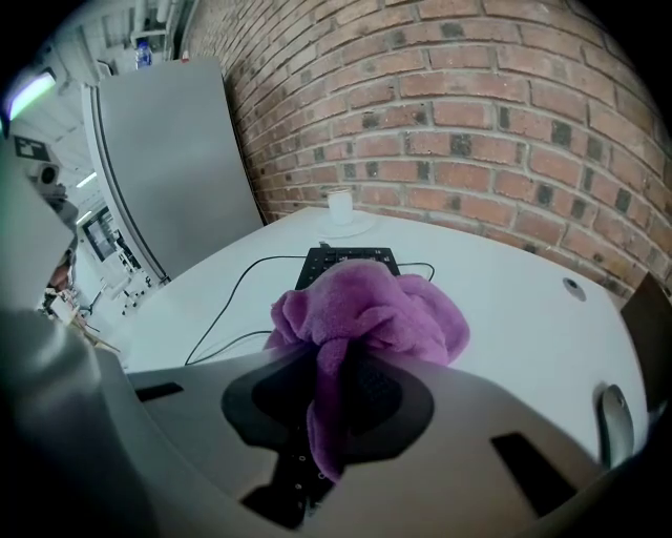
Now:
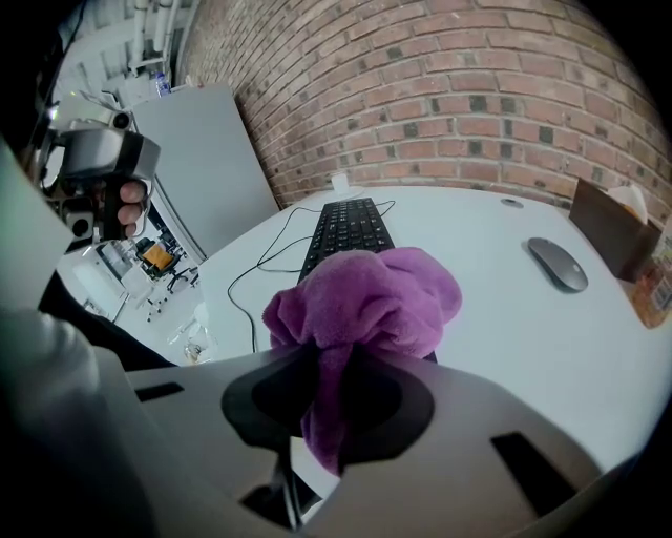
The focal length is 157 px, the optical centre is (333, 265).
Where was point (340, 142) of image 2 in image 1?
[348, 144]
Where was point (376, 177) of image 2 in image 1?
[393, 202]
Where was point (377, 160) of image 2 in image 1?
[400, 179]
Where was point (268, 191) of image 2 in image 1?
[250, 196]
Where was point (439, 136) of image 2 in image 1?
[501, 164]
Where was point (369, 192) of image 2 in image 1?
[382, 231]
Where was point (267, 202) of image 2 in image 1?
[248, 209]
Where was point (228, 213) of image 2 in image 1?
[195, 222]
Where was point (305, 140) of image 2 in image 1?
[299, 136]
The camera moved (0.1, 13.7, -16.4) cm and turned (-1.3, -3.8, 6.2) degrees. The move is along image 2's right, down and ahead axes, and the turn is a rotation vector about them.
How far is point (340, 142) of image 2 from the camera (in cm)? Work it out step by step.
In image 1: (348, 144)
Lens distortion: too large to triangulate
Estimated depth ≈ 49.8 cm
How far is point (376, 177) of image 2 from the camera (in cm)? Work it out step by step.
In image 1: (393, 202)
Lens distortion: too large to triangulate
Estimated depth ≈ 51.4 cm
